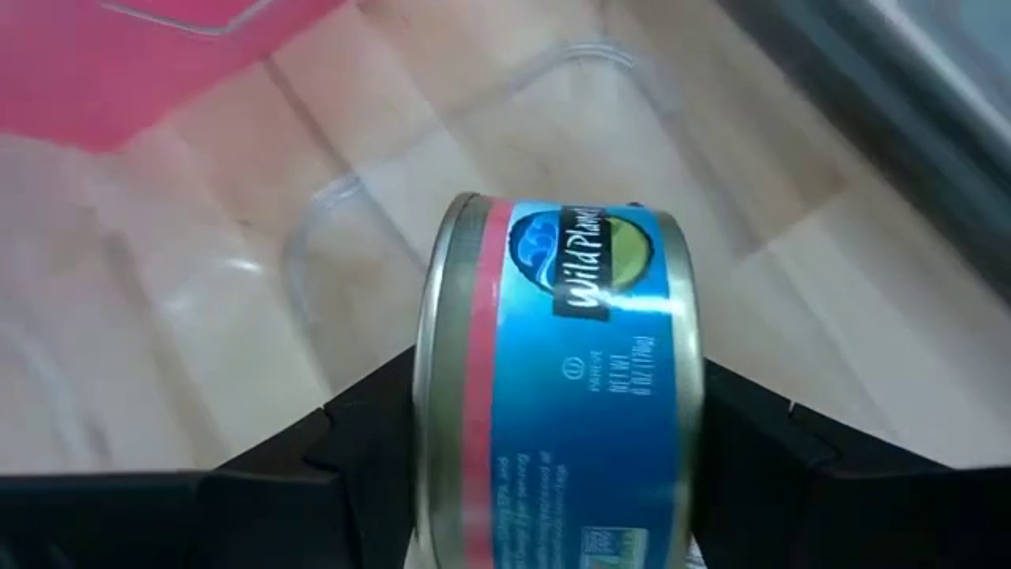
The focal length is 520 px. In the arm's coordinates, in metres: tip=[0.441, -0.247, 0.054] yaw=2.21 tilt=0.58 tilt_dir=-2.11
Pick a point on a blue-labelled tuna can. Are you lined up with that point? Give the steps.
Blue-labelled tuna can: pixel (563, 380)
Going straight down, the gripper lands at: (552, 367)
Gap right in the image: about 0.006 m
Gap up in the image: about -0.002 m
Image right, in the arm's axes = (cos(yaw), sin(yaw)) = (cos(2.21), sin(2.21)) = (-0.597, 0.803)
Image up, in the arm's axes = (-sin(yaw), cos(yaw)) = (-0.803, -0.597)
Move = gap right * image right + gap up * image up = 0.006 * (-0.597, 0.803) + (-0.002) * (-0.803, -0.597) = (-0.002, 0.006) m
Goal = tip + move = (0.441, -0.247) + (-0.002, 0.006) = (0.439, -0.241) m
Length of the move = sqrt((-0.002)^2 + 0.006^2) = 0.006 m
Lined up (within 0.02 m)? 0.006 < 0.02, so yes
